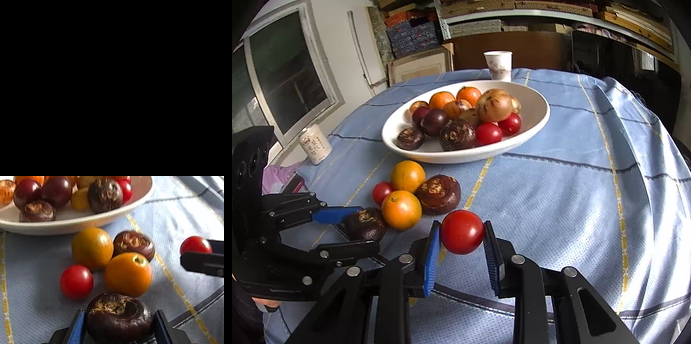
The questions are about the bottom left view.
Q1. need width of the red tomato seen at (77, 281)
[cm] Round it. Write numbers in words.
A1. three centimetres

